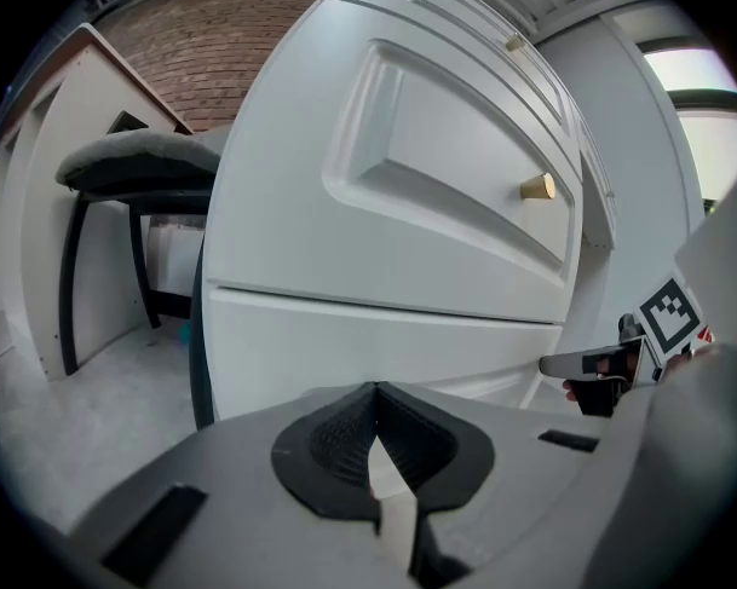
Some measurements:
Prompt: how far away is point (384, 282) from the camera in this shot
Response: 0.105m

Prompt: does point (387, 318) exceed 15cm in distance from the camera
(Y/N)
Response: N

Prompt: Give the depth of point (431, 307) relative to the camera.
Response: 0.113m

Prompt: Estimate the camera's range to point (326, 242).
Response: 0.080m

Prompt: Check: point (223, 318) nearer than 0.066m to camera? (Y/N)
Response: N

